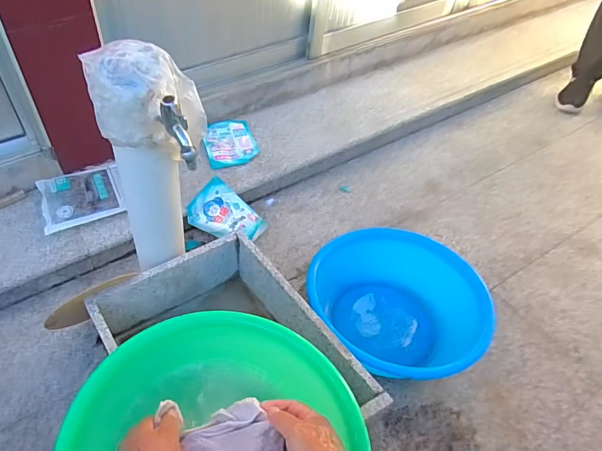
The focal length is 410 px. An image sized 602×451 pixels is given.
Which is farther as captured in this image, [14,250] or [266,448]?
[14,250]

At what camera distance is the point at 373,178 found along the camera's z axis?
1.400 meters

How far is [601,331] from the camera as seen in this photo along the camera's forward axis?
1.055 metres

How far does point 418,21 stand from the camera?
173.9cm

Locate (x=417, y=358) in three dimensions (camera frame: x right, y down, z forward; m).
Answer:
(0.248, 0.295, 0.920)

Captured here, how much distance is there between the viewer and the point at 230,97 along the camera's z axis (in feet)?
4.415

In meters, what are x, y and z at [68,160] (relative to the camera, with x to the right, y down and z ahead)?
(-0.645, -0.178, 1.083)

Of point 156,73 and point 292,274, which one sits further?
point 292,274

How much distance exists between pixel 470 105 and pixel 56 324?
1.544 m

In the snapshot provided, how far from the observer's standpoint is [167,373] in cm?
60.8

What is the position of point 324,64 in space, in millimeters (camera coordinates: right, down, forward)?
(62, -537, 1529)

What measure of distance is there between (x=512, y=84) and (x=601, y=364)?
1158 mm

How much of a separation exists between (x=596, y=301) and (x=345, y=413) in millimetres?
887

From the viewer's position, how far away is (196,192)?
1153 millimetres

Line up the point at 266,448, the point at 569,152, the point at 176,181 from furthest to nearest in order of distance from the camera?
the point at 569,152 → the point at 176,181 → the point at 266,448

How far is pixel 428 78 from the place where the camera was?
170.7cm

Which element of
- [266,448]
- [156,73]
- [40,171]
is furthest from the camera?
[40,171]

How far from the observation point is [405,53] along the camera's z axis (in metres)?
1.781

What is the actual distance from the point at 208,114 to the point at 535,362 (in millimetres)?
1092

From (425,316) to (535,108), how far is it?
116.3 centimetres

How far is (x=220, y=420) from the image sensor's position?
45.4 centimetres

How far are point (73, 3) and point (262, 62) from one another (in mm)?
596
